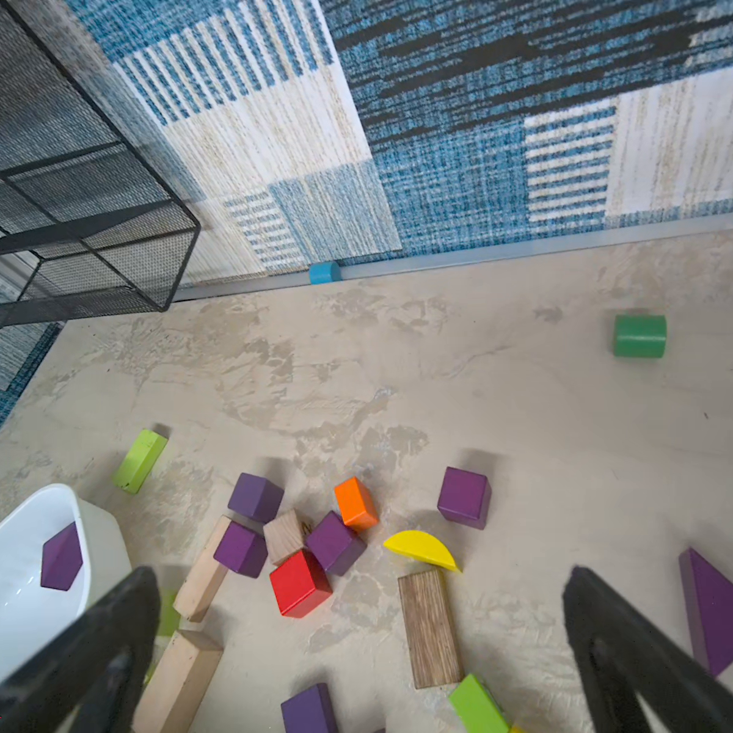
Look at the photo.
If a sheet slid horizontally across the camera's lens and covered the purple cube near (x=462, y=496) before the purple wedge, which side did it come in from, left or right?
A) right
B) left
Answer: B
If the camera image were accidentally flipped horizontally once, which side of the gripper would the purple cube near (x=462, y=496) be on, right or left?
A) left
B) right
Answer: A
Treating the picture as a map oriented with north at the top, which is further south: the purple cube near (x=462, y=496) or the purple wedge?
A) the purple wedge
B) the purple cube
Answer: A
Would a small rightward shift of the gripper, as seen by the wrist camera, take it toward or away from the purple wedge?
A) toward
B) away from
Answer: A
